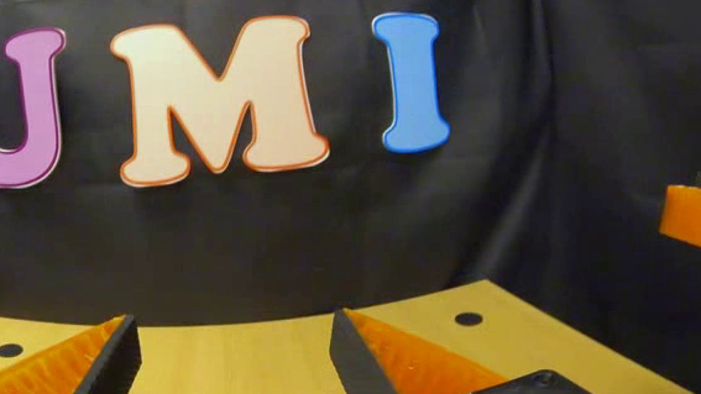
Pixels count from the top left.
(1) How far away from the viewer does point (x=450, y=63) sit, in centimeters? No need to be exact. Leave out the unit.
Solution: 76
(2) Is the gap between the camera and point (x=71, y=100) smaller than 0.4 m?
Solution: nope
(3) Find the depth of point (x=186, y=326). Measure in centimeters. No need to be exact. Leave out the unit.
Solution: 68
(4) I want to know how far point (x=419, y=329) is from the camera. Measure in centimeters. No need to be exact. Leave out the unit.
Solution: 65
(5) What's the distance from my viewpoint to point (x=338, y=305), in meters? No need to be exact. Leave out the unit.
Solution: 0.76
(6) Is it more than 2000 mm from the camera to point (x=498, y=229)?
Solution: nope
